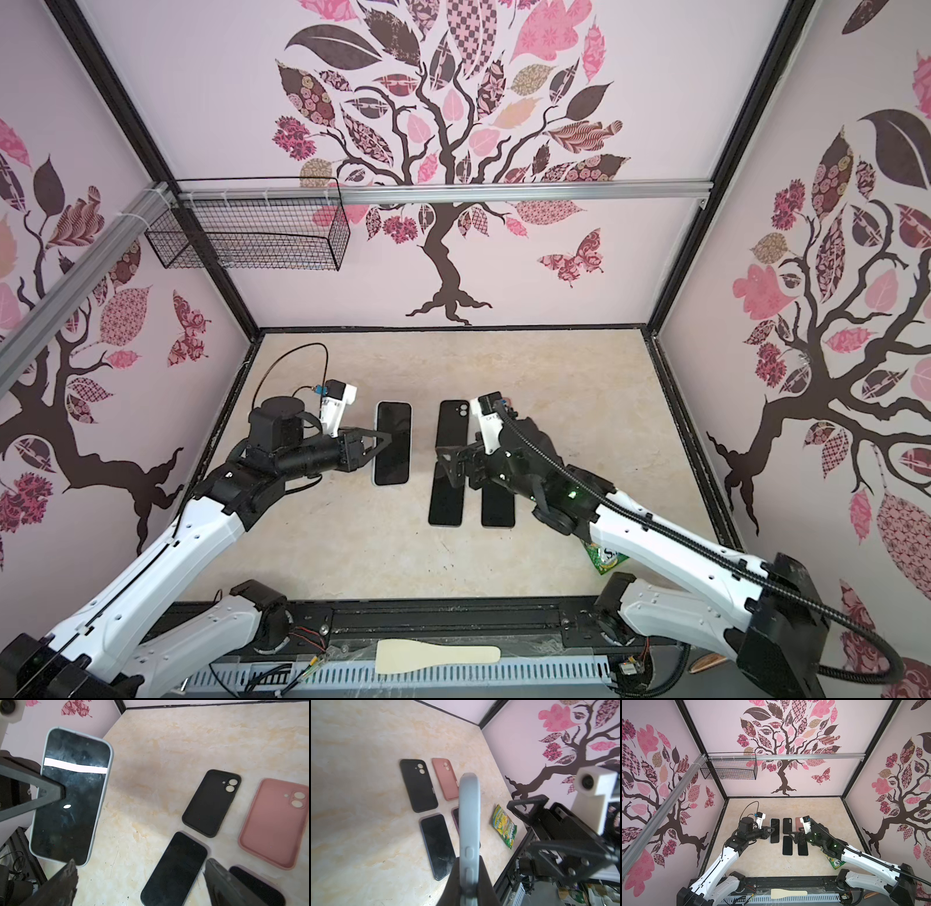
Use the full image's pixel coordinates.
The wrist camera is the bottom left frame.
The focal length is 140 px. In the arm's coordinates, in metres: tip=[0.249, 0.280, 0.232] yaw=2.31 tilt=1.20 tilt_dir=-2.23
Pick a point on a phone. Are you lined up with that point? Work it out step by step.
Phone: at (71, 796)
Where the gripper would land, going straight down: (188, 893)
Gap right in the image ≈ -0.081 m
Gap up in the image ≈ 0.076 m
Image right, in the arm's axes = (cos(yaw), sin(yaw)) = (cos(2.31), sin(2.31)) = (-0.674, 0.739)
Image up, in the arm's axes = (-sin(yaw), cos(yaw)) = (-0.739, -0.674)
Move = gap right × image right + gap up × image up = -0.081 × (-0.674, 0.739) + 0.076 × (-0.739, -0.674) = (-0.002, -0.111) m
New position = tip + move = (0.249, 0.280) + (-0.002, -0.111) = (0.247, 0.169) m
Length of the move = √((-0.002)² + (-0.111)²) = 0.111 m
Lined up (within 0.02 m)? 0.111 ≥ 0.02, so no
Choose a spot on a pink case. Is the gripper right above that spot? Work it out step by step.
Pink case: at (275, 821)
Where the gripper would land, going straight down: (188, 893)
Gap right in the image ≈ 0.174 m
Gap up in the image ≈ 0.092 m
Image right, in the arm's axes = (cos(yaw), sin(yaw)) = (cos(2.31), sin(2.31)) = (-0.674, 0.739)
Image up, in the arm's axes = (-sin(yaw), cos(yaw)) = (-0.739, -0.674)
Move = gap right × image right + gap up × image up = 0.174 × (-0.674, 0.739) + 0.092 × (-0.739, -0.674) = (-0.185, 0.067) m
New position = tip + move = (0.249, 0.280) + (-0.185, 0.067) = (0.064, 0.347) m
Length of the move = √((-0.185)² + 0.067²) = 0.197 m
Lined up (within 0.02 m)? 0.197 ≥ 0.02, so no
